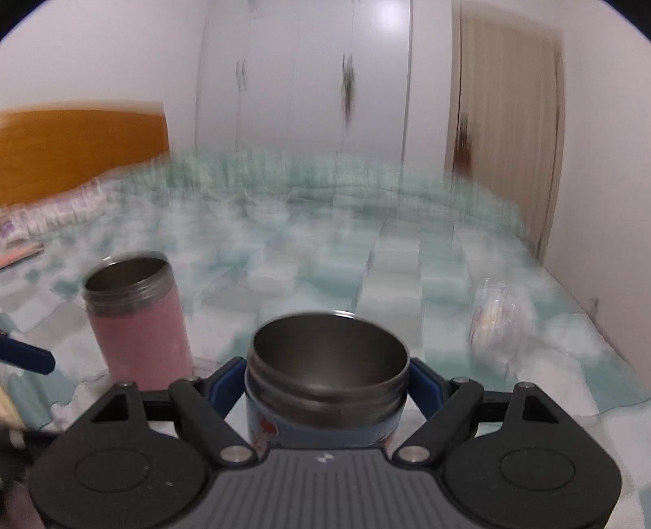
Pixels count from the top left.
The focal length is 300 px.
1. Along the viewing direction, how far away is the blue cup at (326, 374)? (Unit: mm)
roughly 140 mm
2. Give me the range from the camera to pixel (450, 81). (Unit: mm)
roughly 1602 mm
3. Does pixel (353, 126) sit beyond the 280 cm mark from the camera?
nope
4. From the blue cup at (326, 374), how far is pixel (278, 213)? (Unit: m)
roughly 0.834 m
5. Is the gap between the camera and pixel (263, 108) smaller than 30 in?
nope
